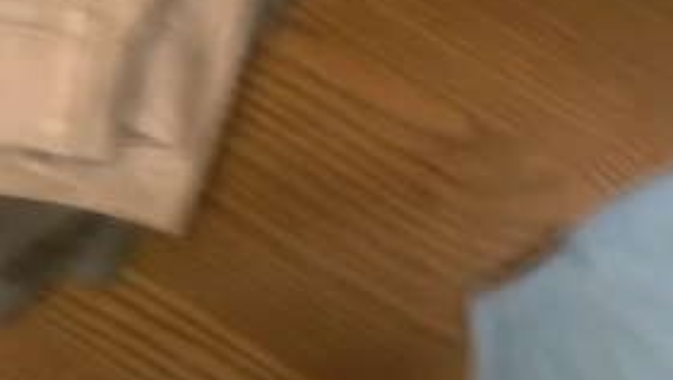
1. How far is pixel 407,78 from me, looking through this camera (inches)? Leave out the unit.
12.9
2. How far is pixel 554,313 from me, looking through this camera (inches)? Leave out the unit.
11.7
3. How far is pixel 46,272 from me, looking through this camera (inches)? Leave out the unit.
12.3
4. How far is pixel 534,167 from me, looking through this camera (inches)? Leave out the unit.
12.3
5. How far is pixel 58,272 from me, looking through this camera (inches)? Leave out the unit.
12.6
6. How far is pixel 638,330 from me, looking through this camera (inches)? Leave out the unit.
11.5
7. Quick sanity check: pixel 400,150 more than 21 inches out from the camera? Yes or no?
no
